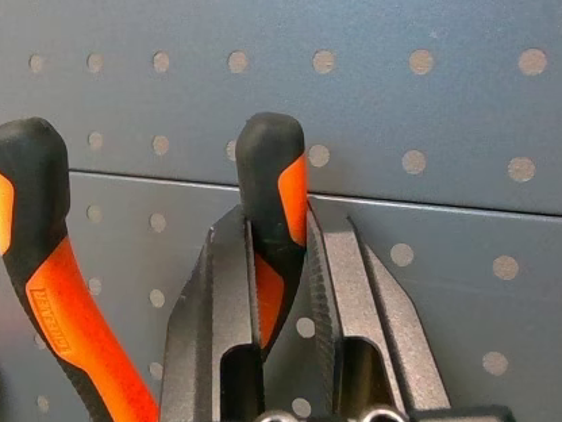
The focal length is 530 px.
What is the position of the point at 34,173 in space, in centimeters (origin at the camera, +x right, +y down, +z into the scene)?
(-4.4, -0.7, 9.2)

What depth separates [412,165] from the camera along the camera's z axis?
0.435 feet

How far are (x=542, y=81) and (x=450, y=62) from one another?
0.020 metres

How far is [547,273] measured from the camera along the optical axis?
126 mm

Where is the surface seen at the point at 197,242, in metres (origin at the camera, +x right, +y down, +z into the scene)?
(-0.025, 0.009, 0.157)

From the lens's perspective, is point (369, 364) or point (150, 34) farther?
point (150, 34)

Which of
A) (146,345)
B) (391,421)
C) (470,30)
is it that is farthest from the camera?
(146,345)

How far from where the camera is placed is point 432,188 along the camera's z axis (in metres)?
0.132

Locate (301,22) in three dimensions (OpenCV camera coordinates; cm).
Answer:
(0.5, -4.9, 13.6)

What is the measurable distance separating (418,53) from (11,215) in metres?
0.097

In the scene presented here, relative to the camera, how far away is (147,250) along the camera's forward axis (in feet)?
0.535

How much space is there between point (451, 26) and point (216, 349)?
0.300 feet

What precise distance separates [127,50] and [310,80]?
5.7cm

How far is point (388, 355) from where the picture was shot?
8.1cm

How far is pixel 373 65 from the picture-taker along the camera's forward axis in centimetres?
13.1

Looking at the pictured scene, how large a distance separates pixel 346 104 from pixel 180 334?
0.076 meters

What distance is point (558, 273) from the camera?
12.6 centimetres

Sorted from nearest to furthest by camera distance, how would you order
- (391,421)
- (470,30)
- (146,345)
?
(391,421)
(470,30)
(146,345)

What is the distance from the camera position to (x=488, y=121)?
12.5 cm

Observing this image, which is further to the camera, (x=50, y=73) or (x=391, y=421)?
(x=50, y=73)

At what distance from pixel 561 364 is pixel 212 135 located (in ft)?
0.341

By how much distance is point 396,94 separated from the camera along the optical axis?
0.429ft
